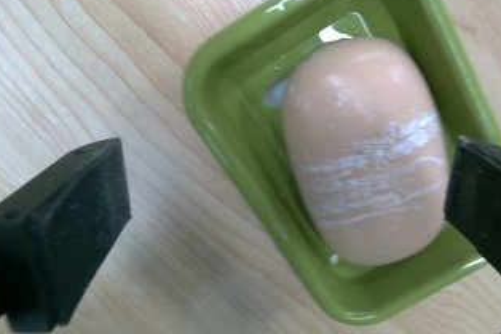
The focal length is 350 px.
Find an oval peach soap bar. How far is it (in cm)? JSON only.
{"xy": [364, 149], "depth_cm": 11.8}
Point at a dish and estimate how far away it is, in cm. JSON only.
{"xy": [249, 159], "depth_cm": 12.7}
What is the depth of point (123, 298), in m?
0.173
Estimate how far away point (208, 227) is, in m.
0.165
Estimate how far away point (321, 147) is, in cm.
11.9
